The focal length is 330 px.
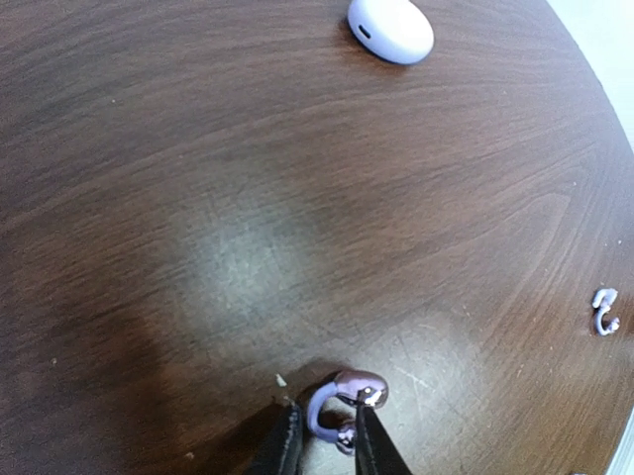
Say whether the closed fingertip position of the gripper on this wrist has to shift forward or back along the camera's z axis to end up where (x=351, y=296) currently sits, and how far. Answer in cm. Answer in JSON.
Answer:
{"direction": "forward", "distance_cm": 2.4}

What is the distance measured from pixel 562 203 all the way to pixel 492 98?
0.314 feet

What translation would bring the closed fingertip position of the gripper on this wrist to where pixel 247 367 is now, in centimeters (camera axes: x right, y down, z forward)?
(-2.5, -1.6, 0.4)

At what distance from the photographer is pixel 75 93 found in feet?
0.291

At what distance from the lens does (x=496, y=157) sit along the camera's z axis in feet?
0.584

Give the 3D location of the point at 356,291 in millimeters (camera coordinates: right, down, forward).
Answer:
(11, 16, 119)

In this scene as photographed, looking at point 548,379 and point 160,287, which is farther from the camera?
point 548,379

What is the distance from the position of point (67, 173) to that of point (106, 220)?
2.2 cm

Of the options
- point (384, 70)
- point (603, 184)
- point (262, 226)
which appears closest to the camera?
point (262, 226)

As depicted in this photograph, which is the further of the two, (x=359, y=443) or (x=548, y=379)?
(x=548, y=379)

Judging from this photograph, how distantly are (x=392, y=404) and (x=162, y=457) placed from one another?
0.272 feet

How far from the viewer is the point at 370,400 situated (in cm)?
9.8

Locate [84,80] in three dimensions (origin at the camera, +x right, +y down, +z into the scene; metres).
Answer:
(-0.089, -0.062, 0.091)

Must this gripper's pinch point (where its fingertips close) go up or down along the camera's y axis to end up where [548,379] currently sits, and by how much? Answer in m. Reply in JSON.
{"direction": "down", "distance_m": 0.027}

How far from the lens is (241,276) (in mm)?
103

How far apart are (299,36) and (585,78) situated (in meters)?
0.525

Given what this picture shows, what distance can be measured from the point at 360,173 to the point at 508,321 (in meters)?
0.108

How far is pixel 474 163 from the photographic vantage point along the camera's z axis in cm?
16.6

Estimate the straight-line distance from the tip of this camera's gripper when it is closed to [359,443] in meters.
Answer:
0.012

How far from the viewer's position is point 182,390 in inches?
3.44

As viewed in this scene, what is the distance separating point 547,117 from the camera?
0.775 ft

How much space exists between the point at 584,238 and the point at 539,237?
0.088 m

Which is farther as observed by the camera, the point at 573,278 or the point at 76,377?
the point at 573,278

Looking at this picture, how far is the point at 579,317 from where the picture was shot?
191 millimetres

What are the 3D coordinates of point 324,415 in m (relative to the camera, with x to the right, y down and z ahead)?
(0.000, 0.057, 0.104)

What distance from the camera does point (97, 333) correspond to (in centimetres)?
8.0

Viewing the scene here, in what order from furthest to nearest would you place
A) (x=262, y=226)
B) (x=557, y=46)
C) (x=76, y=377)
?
(x=557, y=46) → (x=262, y=226) → (x=76, y=377)
